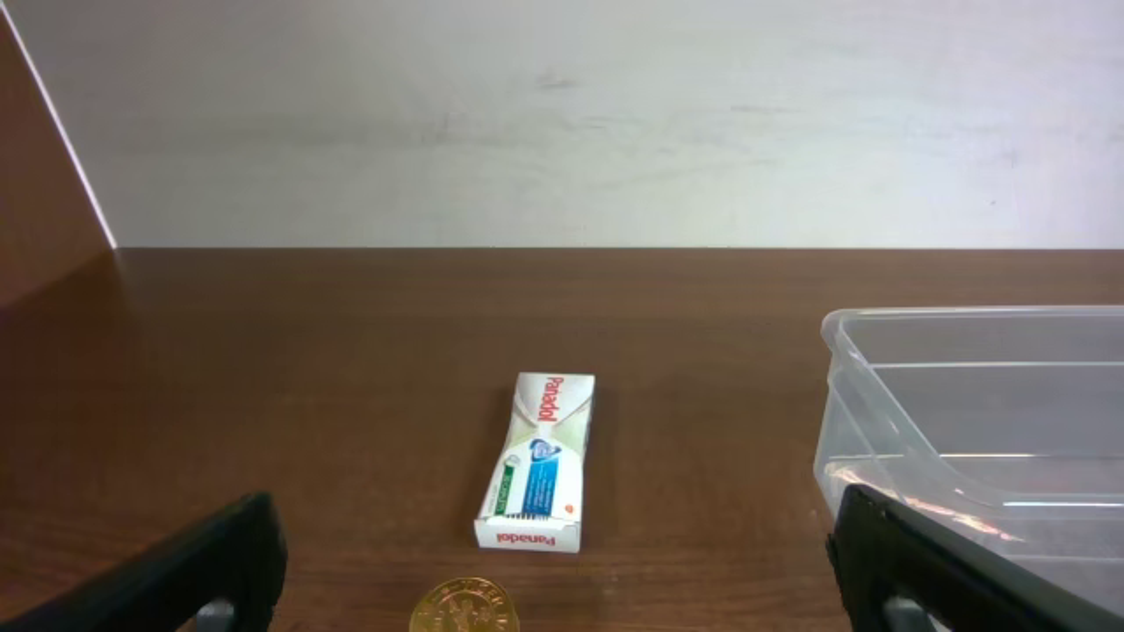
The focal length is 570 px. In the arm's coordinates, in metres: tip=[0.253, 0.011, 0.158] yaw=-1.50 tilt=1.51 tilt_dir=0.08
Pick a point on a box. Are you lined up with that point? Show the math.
Box: pixel (529, 518)
Where the gripper would land, going straight down: below the image
Gap right in the image ≈ -0.018 m
Gap up in the image ≈ 0.125 m
Image right, in the arm's axes = (cos(yaw), sin(yaw)) = (cos(-1.50), sin(-1.50)) = (0.071, -0.997)
Image up, in the arm's axes = (-sin(yaw), cos(yaw)) = (0.997, 0.071)
Move = gap right * image right + gap up * image up = -0.018 * (0.071, -0.997) + 0.125 * (0.997, 0.071) = (0.123, 0.027) m
New position = tip + move = (0.253, 0.011) + (0.123, 0.027) = (0.376, 0.038) m
Distance to move = sqrt(0.123^2 + 0.027^2) = 0.126 m
Lined up (within 0.02 m)? 0.126 >= 0.02, so no
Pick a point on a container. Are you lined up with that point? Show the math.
Container: pixel (973, 415)
Where the gripper would land, going straight down: below the image
Gap right in the image ≈ 0.230 m
Gap up in the image ≈ 0.187 m
Image right, in the arm's axes = (cos(yaw), sin(yaw)) = (cos(-1.50), sin(-1.50)) = (0.071, -0.997)
Image up, in the arm's axes = (-sin(yaw), cos(yaw)) = (0.997, 0.071)
Move = gap right * image right + gap up * image up = 0.230 * (0.071, -0.997) + 0.187 * (0.997, 0.071) = (0.203, -0.216) m
New position = tip + move = (0.253, 0.011) + (0.203, -0.216) = (0.456, -0.205) m
Distance to move = sqrt(0.203^2 + (-0.216)^2) = 0.296 m
Lined up (within 0.02 m)? 0.296 >= 0.02, so no
